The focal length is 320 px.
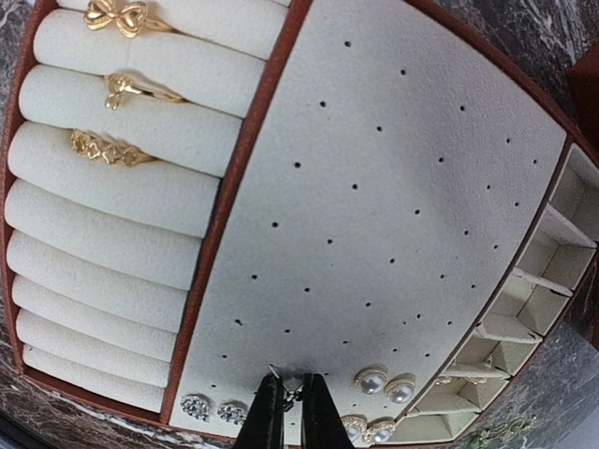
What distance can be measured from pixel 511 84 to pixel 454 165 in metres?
0.029

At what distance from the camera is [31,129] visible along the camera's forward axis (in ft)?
0.188

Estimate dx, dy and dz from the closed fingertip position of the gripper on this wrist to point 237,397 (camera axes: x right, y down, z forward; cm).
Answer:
(-1.8, 0.4, 0.0)

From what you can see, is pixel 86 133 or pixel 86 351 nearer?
pixel 86 133

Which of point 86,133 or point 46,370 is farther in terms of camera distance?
point 46,370

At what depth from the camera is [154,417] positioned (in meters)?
0.096

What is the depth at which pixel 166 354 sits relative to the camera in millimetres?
85

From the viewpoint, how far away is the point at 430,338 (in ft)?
0.309

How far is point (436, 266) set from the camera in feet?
0.274

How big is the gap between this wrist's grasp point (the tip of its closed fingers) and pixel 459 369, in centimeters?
7.3

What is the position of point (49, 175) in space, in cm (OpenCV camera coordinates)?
(-5.7, -1.2, 6.1)

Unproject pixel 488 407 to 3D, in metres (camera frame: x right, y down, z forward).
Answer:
(0.100, 0.093, 0.123)

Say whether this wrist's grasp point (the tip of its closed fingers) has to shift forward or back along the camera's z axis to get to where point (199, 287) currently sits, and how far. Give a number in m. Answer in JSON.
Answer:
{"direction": "back", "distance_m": 0.017}

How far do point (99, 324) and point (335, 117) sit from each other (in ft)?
0.276

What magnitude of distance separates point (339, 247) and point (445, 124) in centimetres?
4.0

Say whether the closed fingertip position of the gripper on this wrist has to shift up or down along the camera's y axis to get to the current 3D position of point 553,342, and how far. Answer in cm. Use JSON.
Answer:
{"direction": "down", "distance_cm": 2.6}

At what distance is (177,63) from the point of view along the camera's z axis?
58 millimetres

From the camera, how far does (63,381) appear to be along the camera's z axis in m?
0.090

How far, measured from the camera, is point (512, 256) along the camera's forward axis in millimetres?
87

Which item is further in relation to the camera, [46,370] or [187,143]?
[46,370]

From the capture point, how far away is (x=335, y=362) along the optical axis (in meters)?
0.092

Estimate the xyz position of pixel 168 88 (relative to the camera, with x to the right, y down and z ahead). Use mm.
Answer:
(-26, -29, 60)

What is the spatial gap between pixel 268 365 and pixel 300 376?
0.039 feet

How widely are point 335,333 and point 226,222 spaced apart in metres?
0.045

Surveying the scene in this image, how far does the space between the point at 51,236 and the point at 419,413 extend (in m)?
0.148
